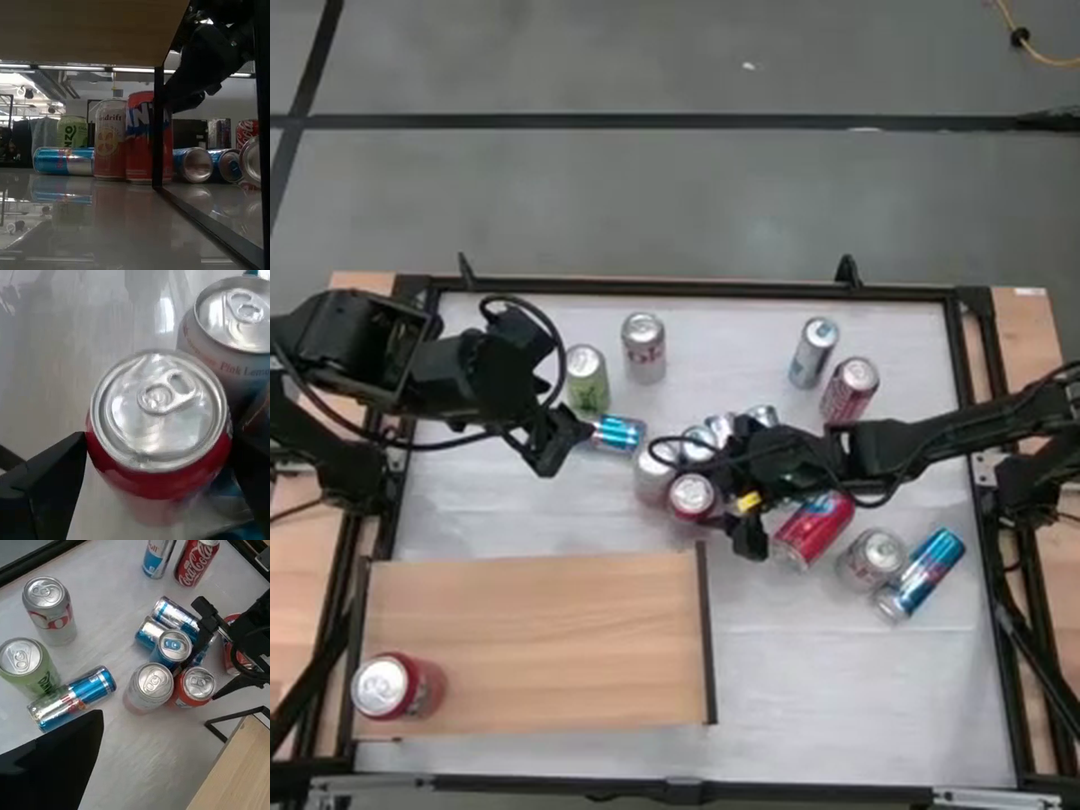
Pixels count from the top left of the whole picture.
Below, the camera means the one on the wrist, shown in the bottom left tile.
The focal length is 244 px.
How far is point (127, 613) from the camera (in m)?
0.506
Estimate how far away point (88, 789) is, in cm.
39.8
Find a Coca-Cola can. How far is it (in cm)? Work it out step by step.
Pixel: (198, 561)
Edges: (181, 555), (208, 565)
Size in pixels = √((208 - 181)² + (565 - 555)²) = 29 px
True size ≈ 6.2 cm
Depth = focal length × true size / size in pixels = 244 × 6.2 / 29 = 52.2 cm
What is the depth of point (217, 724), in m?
0.490
